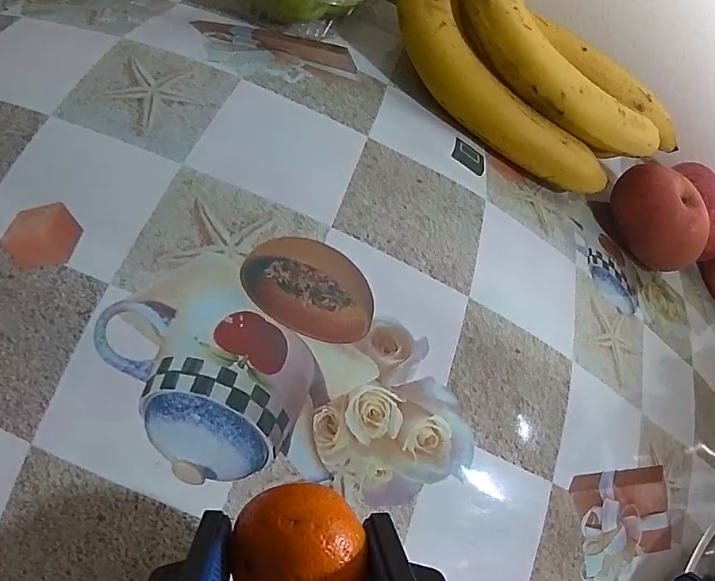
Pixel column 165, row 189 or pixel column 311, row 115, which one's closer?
Pixel column 165, row 189 sits closer.
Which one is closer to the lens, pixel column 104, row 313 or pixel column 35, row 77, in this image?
Pixel column 104, row 313 is closest.
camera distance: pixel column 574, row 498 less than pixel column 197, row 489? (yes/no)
no
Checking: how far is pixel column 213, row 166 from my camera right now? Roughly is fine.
Close to 19 cm.
